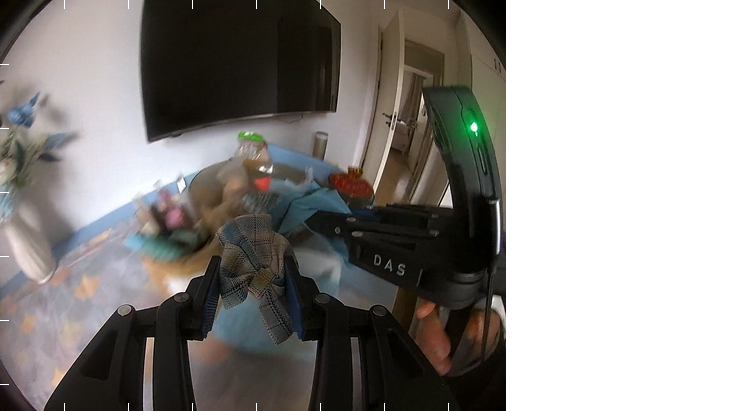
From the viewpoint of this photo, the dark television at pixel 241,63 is 367 mm away.
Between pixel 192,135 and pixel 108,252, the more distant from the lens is pixel 192,135.
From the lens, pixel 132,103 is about 318 mm away.
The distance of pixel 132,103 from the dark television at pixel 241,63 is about 266 mm.
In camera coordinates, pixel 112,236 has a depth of 322 mm.
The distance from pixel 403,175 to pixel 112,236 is 4011 mm.
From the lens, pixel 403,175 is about 2761 mm away.
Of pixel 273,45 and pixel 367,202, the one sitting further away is pixel 273,45.
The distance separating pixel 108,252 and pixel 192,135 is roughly 361 mm.
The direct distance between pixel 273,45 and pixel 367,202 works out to 485 mm.
